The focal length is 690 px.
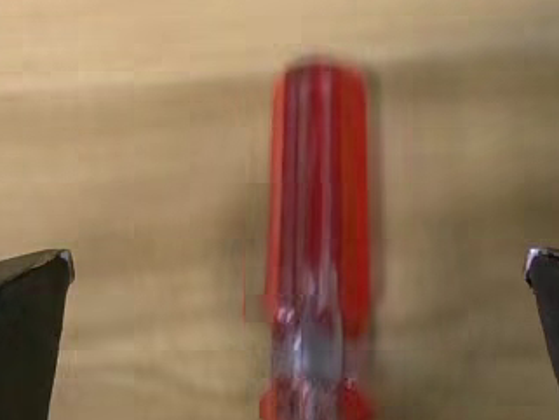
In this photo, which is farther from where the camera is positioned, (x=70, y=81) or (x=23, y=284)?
(x=70, y=81)

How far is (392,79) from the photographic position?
173mm

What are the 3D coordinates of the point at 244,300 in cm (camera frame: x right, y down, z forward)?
(-0.8, 2.1, 15.6)

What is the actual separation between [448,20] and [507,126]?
0.034 m

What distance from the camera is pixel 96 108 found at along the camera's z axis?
18.7cm

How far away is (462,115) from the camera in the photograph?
166mm

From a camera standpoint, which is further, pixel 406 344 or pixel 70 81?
pixel 70 81

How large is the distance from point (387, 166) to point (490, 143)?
0.024 metres

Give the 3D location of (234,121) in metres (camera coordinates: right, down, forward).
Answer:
(-0.012, -0.023, 0.176)

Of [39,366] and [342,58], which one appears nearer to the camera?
[39,366]

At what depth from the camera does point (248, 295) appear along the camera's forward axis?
0.156 m

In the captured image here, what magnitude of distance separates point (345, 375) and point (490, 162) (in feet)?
0.197

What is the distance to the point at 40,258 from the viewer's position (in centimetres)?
9.6

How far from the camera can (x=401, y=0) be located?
18.2 centimetres

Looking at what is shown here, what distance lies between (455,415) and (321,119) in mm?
70

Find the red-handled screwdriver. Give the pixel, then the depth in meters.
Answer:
[317,255], 0.146 meters

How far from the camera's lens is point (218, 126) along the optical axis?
0.579 feet

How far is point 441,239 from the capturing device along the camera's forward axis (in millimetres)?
155
